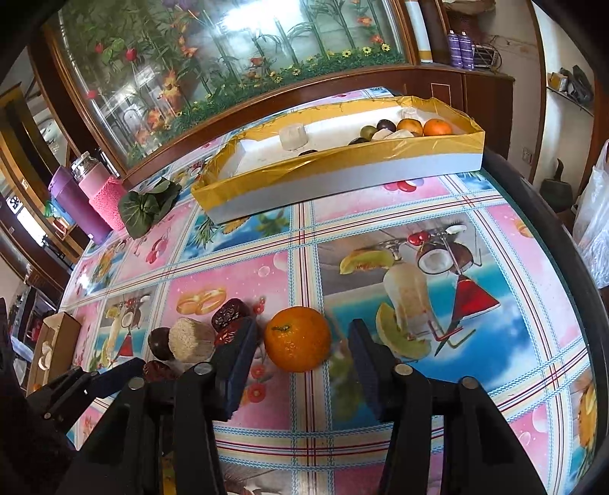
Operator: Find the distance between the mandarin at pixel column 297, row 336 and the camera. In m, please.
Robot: 0.109 meters.
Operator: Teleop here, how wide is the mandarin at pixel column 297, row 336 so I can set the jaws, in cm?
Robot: 3.5 centimeters.
